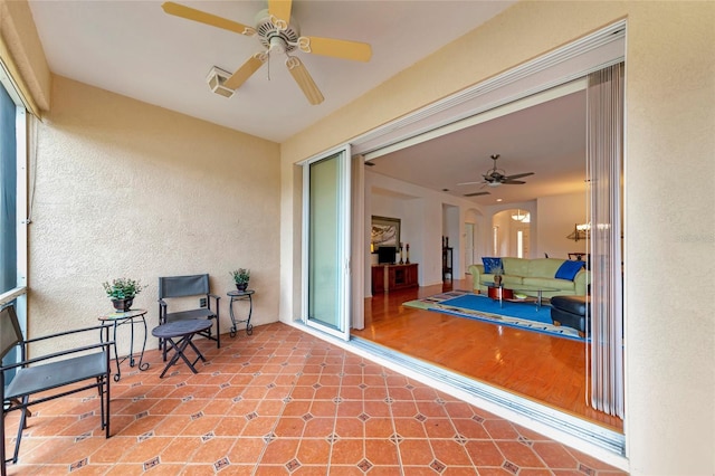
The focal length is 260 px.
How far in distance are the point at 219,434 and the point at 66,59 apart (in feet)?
10.8

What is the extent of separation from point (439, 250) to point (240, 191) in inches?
231

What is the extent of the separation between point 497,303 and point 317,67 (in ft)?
16.8

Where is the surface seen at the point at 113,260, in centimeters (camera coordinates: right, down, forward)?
(-258, 24, 272)

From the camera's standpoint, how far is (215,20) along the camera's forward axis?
146 cm

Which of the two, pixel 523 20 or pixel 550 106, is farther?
pixel 550 106

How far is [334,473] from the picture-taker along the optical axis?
1380 mm

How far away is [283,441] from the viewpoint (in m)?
1.60

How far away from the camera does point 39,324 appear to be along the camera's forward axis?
2.35 m

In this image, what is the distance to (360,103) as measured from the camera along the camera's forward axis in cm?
279

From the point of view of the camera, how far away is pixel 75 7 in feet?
5.69

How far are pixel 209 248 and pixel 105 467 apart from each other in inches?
91.3

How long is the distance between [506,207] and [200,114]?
9850 mm

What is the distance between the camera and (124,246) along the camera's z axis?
2.79 metres

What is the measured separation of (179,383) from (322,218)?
230 centimetres

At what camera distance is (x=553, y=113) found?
3070 millimetres

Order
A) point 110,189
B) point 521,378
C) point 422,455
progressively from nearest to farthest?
point 422,455
point 521,378
point 110,189

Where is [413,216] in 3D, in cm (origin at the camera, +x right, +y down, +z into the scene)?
(161, -62, 736)

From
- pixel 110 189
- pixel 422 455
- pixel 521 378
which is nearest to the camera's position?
pixel 422 455

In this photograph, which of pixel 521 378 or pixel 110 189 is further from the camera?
pixel 110 189

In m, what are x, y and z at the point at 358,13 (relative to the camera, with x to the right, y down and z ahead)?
(0.00, -1.54, 1.77)

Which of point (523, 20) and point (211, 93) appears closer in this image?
point (523, 20)

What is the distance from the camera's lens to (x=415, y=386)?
2.24 m
